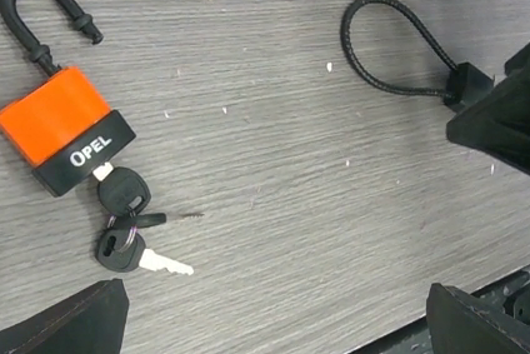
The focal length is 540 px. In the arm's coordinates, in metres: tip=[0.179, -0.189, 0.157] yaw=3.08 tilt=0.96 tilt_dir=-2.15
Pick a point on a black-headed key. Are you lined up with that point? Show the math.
Black-headed key: at (124, 195)
Going straight down, the gripper lands at: (111, 244)
Offset right in the image ≈ 0.004 m
Offset up in the image ≈ 0.023 m
Image right, in the arm's axes = (cos(yaw), sin(yaw)) = (cos(3.08), sin(3.08)) = (-0.998, 0.062)
Image up, in the arm's axes = (-sin(yaw), cos(yaw)) = (-0.062, -0.998)
Move = offset right × image right + offset up × image up = 0.004 × (-0.998, 0.062) + 0.023 × (-0.062, -0.998) = (-0.005, -0.023) m
Goal = tip + move = (0.179, -0.189) + (-0.005, -0.023) = (0.174, -0.212) m
Distance to move = √((-0.005)² + (-0.023)²) = 0.024 m
Lined up (within 0.02 m)? 0.024 ≥ 0.02, so no
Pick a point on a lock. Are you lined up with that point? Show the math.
Lock: at (61, 124)
Going straight down, the gripper lands at: (111, 244)
Offset right in the image ≈ -0.025 m
Offset up in the image ≈ 0.055 m
Image right, in the arm's axes = (cos(yaw), sin(yaw)) = (cos(3.08), sin(3.08)) = (-0.998, 0.062)
Image up, in the arm's axes = (-sin(yaw), cos(yaw)) = (-0.062, -0.998)
Move = offset right × image right + offset up × image up = -0.025 × (-0.998, 0.062) + 0.055 × (-0.062, -0.998) = (0.022, -0.056) m
Goal = tip + move = (0.179, -0.189) + (0.022, -0.056) = (0.201, -0.245) m
Distance to move = √(0.022² + (-0.056)²) = 0.060 m
Lined up (within 0.02 m)? 0.060 ≥ 0.02, so no
